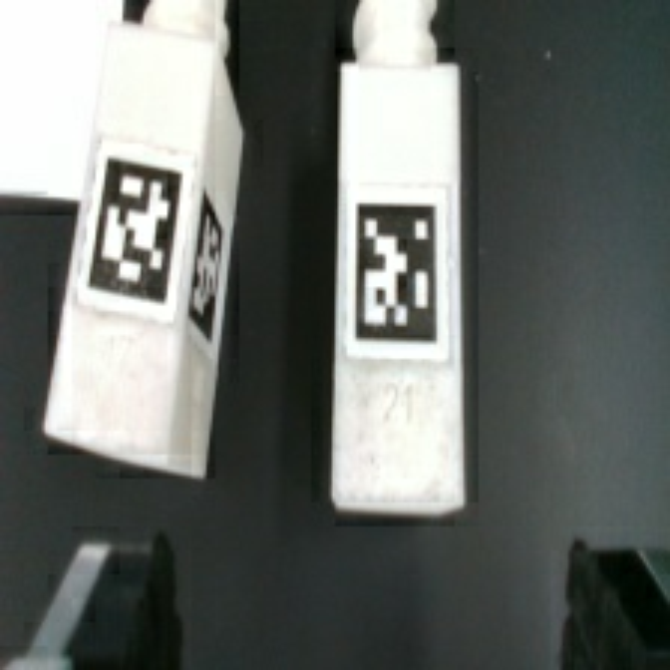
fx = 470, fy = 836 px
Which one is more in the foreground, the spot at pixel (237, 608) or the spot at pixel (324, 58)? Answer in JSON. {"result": "spot at pixel (237, 608)"}
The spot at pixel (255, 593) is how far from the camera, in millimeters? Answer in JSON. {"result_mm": 133}
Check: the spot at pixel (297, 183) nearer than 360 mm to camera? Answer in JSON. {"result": true}
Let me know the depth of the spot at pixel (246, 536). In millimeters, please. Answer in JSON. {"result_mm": 136}
